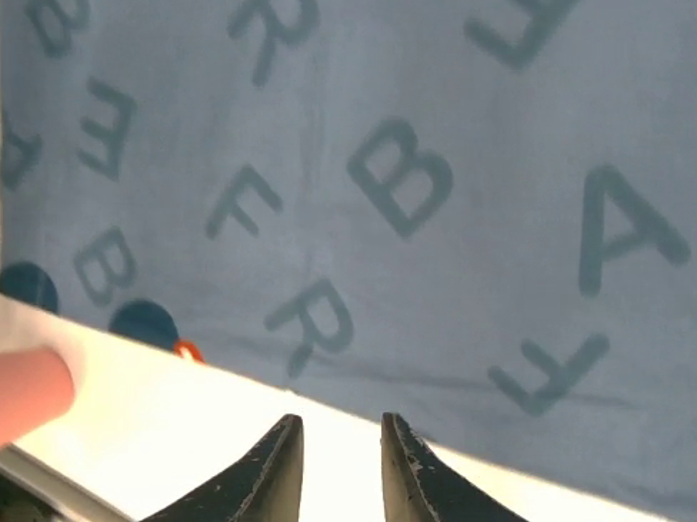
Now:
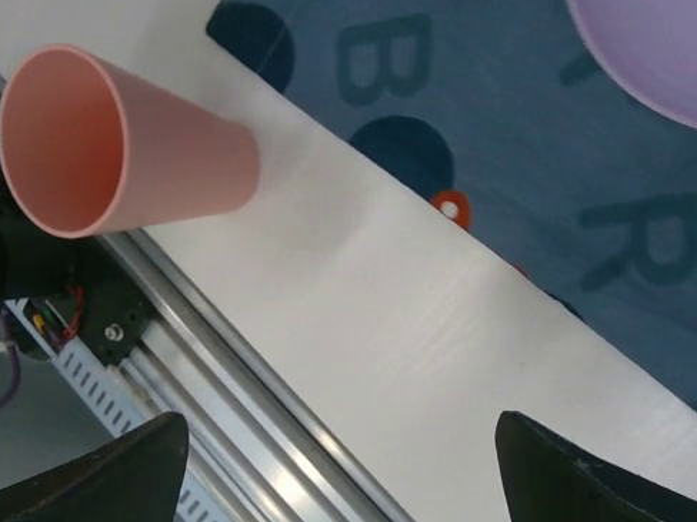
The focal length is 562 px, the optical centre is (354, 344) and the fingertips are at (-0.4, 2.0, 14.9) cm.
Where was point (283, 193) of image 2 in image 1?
[90, 384]
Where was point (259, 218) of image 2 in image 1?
[85, 408]
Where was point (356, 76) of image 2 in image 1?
[94, 285]
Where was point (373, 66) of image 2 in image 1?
[101, 274]
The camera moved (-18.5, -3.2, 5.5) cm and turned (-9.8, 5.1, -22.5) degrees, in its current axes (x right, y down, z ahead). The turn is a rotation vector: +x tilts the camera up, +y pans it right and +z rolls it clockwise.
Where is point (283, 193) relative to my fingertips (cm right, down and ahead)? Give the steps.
Match in image 1: (90, 384)
Lens distortion: small
Without the rotation = (90, 384) rotated by (9.8, -5.1, 22.5) degrees = (46, 168)
Shift in x = 46 − 283 = -237 px
Pixels from centre = 46 − 354 = -308 px
Depth = (focal length × move right − pixels from centre × move ahead) ÷ shift = (562 × (-18.5) − (-308) × 5.5) ÷ (-237) = (-10397 − (-1694)) ÷ (-237) = -8703 ÷ (-237) = 36.7 cm
Right of the camera = (x − centre x) × depth ÷ focal length = (283 − 354) × 36.7 ÷ 562 = -4.6 cm
Down from the camera = (y − centre y) × depth ÷ focal length = (193 − 344) × 36.7 ÷ 562 = -9.9 cm
Offset = (right, down, depth) − fingertips = (-4.6, -9.9, 36.7) − (-0.4, 2.0, 14.9) = (-4.2, -11.9, 21.8) cm
Between the fingers? no
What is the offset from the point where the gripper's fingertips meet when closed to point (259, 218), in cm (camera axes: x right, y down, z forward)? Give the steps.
Match in image 1: (85, 408)
Lens distortion: small
Without the rotation = (85, 408) rotated by (9.8, -5.1, 22.5) degrees = (33, 190)
Shift in x = 33 − 259 = -226 px
Pixels from centre = 33 − 354 = -321 px
Depth = (focal length × move right − pixels from centre × move ahead) ÷ shift = (562 × (-18.5) − (-321) × 5.5) ÷ (-226) = (-10397 − (-1765.5)) ÷ (-226) = -8631.5 ÷ (-226) = 38.2 cm
Right of the camera = (x − centre x) × depth ÷ focal length = (259 − 354) × 38.2 ÷ 562 = -6.5 cm
Down from the camera = (y − centre y) × depth ÷ focal length = (218 − 344) × 38.2 ÷ 562 = -8.6 cm
Offset = (right, down, depth) − fingertips = (-6.5, -8.6, 38.2) − (-0.4, 2.0, 14.9) = (-6.1, -10.6, 23.3) cm
Between the fingers? no
